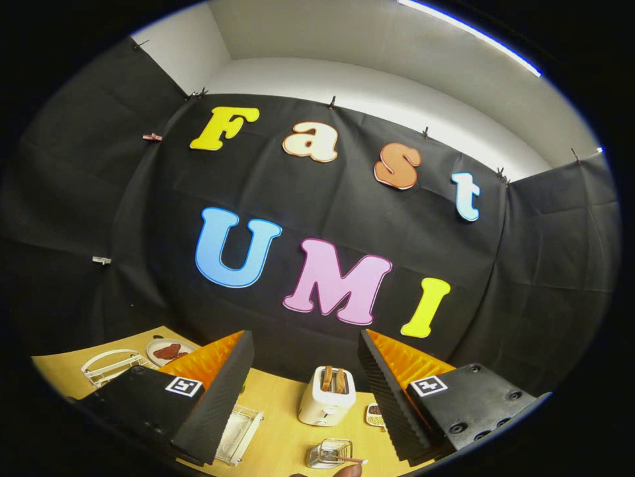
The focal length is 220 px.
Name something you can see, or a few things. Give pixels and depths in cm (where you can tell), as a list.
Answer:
- white plate (153, 348): 49.5 cm
- small patterned dish (375, 415)
- thin wooden handle (352, 460)
- clear tray (239, 434)
- white toaster (327, 396): 41.1 cm
- wooden table (278, 404): 47.4 cm

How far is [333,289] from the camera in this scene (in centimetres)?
76.0

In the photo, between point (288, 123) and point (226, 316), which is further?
point (288, 123)

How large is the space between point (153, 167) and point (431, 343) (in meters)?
1.66

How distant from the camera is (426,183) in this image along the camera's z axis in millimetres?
859

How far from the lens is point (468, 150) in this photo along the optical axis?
36.31 inches

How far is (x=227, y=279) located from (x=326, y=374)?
0.52 meters

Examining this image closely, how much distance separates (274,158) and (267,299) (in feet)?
2.12

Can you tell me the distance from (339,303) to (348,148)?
28.93 inches

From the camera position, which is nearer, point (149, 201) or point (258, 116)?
point (149, 201)

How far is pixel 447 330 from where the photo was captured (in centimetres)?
77.9

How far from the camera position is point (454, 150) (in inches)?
35.35

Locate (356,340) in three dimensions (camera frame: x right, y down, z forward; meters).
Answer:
(0.155, 0.444, 0.738)

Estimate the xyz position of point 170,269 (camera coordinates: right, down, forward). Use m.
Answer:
(-0.621, 0.147, 0.761)

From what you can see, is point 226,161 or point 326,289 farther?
point 226,161

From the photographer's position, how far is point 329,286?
76.1cm

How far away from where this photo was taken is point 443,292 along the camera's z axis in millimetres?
797

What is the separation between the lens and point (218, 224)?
78.6 centimetres
